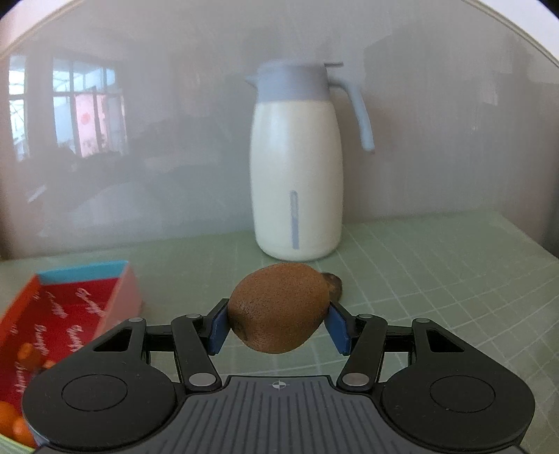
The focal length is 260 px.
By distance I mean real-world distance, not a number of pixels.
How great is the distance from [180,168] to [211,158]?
2.25 inches

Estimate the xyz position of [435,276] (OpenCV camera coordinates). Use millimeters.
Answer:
(209, 46, 300)

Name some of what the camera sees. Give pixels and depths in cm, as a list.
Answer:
- brown kiwi (280,307): 11.3 cm
- green mat (437,279): 29.1 cm
- jug (297,164): 30.0 cm

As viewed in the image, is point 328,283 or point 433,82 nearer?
point 328,283

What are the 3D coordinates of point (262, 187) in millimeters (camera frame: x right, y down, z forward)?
(-20, -68, 325)

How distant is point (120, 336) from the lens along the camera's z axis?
0.080 meters

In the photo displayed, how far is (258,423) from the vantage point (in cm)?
4.6

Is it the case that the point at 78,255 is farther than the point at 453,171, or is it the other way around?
the point at 453,171

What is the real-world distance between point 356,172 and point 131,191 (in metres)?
0.404

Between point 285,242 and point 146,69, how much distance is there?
14.53 inches

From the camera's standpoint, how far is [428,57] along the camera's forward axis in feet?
1.113

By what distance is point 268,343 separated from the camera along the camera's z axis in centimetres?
11.3

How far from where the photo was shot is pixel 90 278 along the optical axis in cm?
26.6

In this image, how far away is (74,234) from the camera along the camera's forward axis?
428mm

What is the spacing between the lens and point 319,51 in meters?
0.338

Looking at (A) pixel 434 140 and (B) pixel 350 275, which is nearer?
(B) pixel 350 275

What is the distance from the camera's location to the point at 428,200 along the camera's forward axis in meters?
0.467

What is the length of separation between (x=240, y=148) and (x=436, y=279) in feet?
1.154
